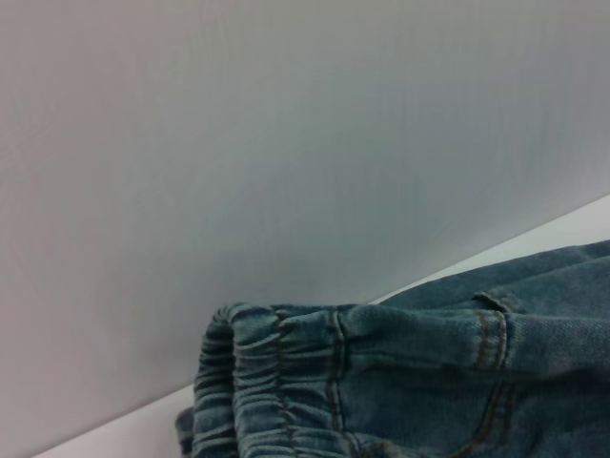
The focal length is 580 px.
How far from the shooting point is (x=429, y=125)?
284 mm

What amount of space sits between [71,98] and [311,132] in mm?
98

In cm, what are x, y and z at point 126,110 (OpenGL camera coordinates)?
(-6.2, 4.4, -21.0)

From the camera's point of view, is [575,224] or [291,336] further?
[575,224]

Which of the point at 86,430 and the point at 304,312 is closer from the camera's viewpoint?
the point at 304,312

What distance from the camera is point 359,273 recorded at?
32.3 cm

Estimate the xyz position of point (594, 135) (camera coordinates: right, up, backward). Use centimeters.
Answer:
(17.8, 5.8, -35.5)

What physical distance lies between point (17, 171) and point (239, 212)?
91 mm

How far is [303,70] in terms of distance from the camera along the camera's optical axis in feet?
0.769

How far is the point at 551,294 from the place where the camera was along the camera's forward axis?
275mm

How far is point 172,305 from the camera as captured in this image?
27.2 centimetres

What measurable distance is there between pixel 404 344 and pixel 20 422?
0.600 ft

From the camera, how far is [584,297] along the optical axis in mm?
274

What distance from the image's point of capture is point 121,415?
0.300 m

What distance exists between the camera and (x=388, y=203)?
0.989 ft

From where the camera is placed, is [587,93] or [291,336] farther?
[587,93]

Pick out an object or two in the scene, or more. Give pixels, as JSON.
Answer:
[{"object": "puckered elastic band", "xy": [276, 373]}]

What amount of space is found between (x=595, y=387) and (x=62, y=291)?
0.725ft
